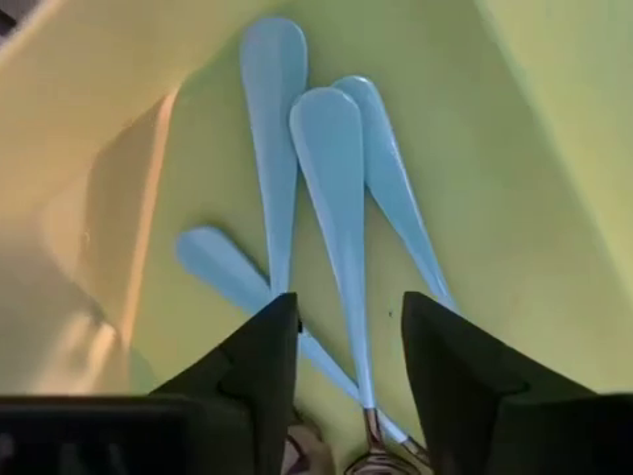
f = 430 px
Is point (150, 219) nearer the camera than point (620, 185) is? True or false? -> False
Need the farther of point (355, 418) and point (466, 111) from the camera. -> Point (355, 418)
For this image, determine the depth of point (360, 445). -> Approx. 17 cm
Using depth, how far is point (620, 185) from point (466, 111)? -> Approx. 5 cm
